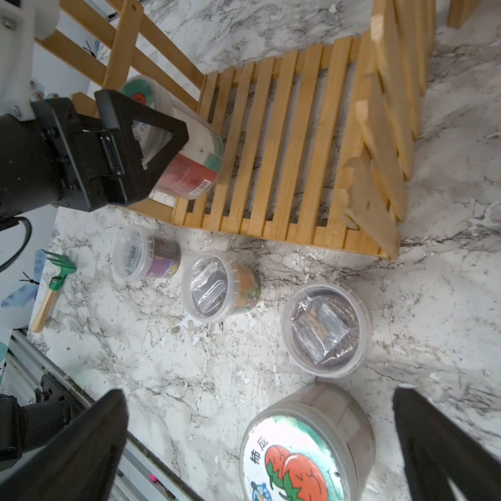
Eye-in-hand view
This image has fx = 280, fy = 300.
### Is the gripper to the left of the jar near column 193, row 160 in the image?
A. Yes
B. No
B. No

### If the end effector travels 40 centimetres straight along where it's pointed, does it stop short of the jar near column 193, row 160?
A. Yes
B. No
B. No

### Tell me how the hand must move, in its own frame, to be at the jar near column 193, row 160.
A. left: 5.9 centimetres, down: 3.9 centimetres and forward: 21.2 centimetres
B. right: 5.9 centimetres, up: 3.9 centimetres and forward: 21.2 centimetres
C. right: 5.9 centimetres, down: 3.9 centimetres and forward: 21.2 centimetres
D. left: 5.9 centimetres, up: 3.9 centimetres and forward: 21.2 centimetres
D. left: 5.9 centimetres, up: 3.9 centimetres and forward: 21.2 centimetres

